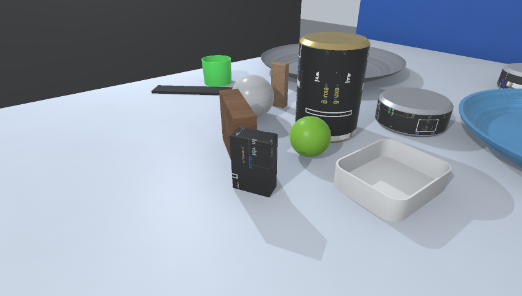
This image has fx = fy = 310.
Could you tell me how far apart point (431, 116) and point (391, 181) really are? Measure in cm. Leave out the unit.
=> 11.3
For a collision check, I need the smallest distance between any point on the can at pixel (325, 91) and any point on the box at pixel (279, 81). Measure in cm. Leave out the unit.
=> 4.6
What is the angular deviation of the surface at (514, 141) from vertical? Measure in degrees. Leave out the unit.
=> 90
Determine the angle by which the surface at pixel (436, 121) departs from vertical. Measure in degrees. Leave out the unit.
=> 0
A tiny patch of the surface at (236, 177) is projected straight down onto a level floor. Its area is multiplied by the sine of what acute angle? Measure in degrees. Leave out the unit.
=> 0
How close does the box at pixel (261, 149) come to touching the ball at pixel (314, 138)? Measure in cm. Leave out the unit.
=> 4.7
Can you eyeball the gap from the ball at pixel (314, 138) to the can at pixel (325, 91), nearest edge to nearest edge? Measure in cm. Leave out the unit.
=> 0.5
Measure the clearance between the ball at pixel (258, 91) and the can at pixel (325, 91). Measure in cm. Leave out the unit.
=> 3.4
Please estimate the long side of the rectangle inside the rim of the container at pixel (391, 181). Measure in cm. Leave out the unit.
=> 8.2
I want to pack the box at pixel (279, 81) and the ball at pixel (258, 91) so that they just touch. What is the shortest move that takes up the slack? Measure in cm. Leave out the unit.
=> 1.9
